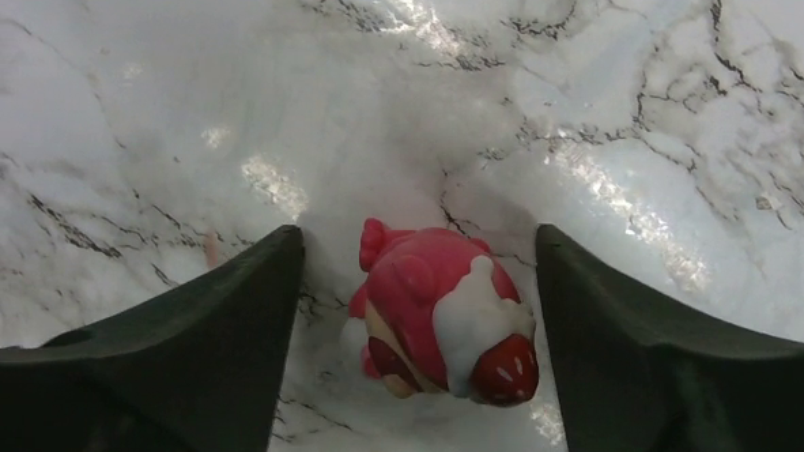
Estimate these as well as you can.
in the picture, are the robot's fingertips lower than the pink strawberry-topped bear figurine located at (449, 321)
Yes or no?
no
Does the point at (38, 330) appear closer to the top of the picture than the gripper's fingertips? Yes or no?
no
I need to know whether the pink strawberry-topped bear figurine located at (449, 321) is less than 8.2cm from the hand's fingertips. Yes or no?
yes
